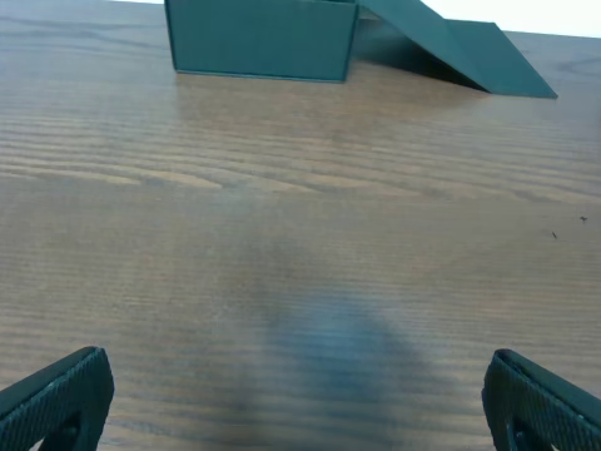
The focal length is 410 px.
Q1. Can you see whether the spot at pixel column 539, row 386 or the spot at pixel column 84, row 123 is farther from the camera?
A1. the spot at pixel column 84, row 123

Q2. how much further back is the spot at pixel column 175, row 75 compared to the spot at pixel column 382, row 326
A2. 0.166 m

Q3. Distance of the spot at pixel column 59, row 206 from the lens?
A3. 0.283 m

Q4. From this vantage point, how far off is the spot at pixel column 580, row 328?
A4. 0.256 m

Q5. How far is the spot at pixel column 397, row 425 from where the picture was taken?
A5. 0.208 m

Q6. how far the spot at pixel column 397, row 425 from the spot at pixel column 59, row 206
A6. 0.260 m

